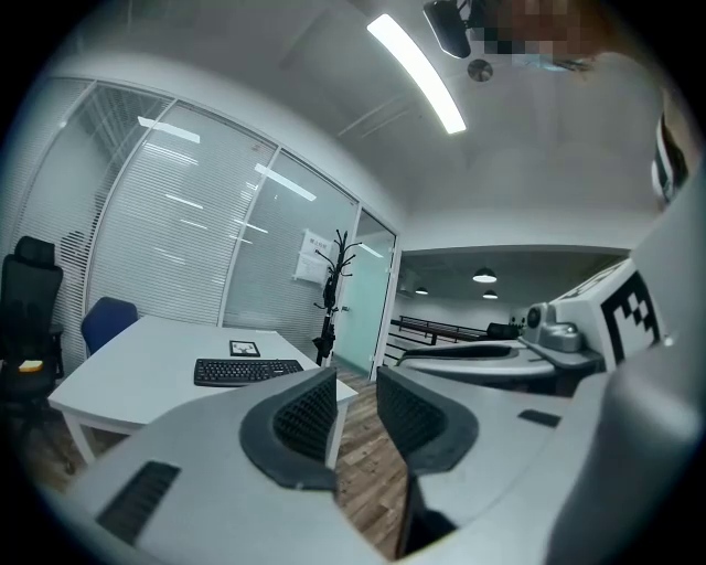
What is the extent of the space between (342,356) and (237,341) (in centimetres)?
205.5

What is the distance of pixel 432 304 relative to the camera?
6174 millimetres

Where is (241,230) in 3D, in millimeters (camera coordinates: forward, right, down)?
(1110, -873, -409)

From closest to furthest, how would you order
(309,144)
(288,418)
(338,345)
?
(288,418)
(309,144)
(338,345)

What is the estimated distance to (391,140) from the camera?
6.860 feet

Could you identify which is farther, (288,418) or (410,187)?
(410,187)

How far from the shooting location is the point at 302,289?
1.517m

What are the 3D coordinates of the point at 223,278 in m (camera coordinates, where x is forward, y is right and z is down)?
(1.045, -0.965, -0.032)

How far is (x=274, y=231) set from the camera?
1305 mm

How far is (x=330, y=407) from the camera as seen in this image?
97 millimetres

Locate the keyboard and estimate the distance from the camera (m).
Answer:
[245,371], 0.528 m

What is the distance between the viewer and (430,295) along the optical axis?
20.628ft

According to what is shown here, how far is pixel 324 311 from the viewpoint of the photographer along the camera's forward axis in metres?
1.700

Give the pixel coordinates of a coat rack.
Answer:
(330, 290)

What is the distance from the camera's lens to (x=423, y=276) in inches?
263.64

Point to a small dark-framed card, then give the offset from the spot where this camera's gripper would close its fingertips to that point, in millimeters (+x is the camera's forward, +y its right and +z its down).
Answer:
(243, 347), offset (677, -620, 302)

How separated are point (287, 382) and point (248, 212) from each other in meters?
1.455

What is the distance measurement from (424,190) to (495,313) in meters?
4.902

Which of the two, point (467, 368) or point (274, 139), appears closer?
point (467, 368)

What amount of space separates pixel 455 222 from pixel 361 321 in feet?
6.586
